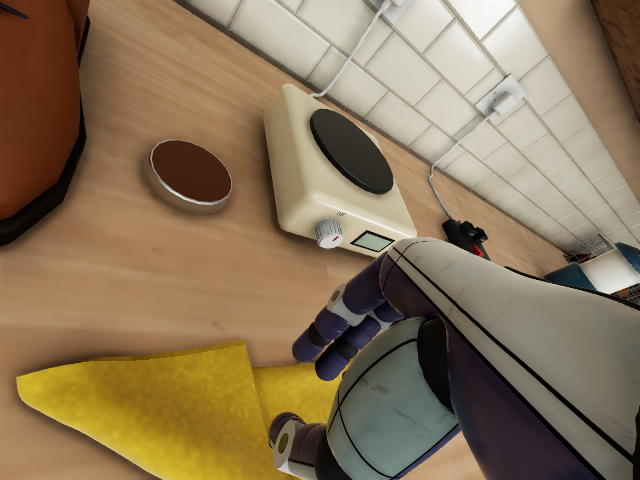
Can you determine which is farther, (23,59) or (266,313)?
(266,313)

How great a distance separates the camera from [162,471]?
0.495 ft

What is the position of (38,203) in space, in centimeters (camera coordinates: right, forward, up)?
(-15.8, 18.1, 2.1)

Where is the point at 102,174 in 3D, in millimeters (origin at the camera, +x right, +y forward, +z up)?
(-157, 232, 47)

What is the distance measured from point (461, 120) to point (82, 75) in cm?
70.5

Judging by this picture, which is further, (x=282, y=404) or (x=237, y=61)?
(x=237, y=61)

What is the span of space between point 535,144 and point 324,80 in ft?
2.00

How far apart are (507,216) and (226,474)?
45.90 inches

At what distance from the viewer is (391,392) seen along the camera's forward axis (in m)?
0.08

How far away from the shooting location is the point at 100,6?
1.104 ft

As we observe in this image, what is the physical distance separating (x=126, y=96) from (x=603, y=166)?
1249 mm

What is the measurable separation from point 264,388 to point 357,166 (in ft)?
0.76

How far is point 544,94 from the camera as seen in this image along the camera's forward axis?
0.71 metres

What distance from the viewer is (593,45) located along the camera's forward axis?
2.100 feet

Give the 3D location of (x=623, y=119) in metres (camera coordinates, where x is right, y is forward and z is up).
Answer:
(0.784, 0.832, 0.311)

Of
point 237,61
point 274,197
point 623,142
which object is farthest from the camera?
point 623,142

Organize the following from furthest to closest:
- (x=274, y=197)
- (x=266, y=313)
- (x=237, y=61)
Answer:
(x=237, y=61) → (x=274, y=197) → (x=266, y=313)

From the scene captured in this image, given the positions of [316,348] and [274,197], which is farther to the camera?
[274,197]

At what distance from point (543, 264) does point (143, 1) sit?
1.18 meters

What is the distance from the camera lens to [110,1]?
1.155 feet

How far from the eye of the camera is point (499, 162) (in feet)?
2.87

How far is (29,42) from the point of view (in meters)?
0.18

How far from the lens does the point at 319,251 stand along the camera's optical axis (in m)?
0.34
